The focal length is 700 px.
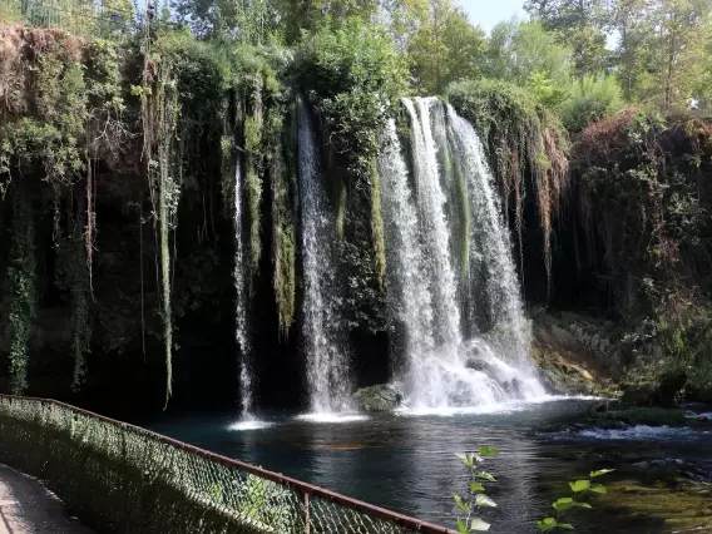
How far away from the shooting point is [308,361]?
16543 millimetres

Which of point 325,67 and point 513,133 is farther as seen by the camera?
point 513,133

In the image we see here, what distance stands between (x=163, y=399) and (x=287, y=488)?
650 inches

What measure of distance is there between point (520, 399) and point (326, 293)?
5.21 meters

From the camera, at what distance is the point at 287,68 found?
1652 cm

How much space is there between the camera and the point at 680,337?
17206 millimetres

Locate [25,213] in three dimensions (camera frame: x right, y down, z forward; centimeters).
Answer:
(-673, -109, 1443)

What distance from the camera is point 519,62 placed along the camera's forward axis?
27710 millimetres

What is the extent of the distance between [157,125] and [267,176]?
8.93 feet

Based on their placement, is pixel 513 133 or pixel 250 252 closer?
pixel 250 252

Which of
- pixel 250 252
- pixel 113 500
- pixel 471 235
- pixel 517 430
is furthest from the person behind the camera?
pixel 471 235

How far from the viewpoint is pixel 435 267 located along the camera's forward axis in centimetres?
1785

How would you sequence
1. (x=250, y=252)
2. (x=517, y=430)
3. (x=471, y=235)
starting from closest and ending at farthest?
(x=517, y=430) < (x=250, y=252) < (x=471, y=235)

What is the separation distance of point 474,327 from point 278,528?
1489cm

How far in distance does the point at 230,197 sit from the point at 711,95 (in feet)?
71.6

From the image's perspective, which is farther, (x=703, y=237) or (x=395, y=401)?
(x=703, y=237)

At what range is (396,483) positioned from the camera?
8390 mm

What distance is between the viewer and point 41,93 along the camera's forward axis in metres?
13.4

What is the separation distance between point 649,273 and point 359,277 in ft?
27.3

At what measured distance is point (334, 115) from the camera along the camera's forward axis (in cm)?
1611

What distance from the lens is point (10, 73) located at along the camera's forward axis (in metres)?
13.3

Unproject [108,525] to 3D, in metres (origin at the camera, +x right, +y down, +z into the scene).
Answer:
(-2.33, 2.44, 6.66)

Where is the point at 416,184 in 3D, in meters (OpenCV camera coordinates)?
(1.58, -2.13, 18.13)
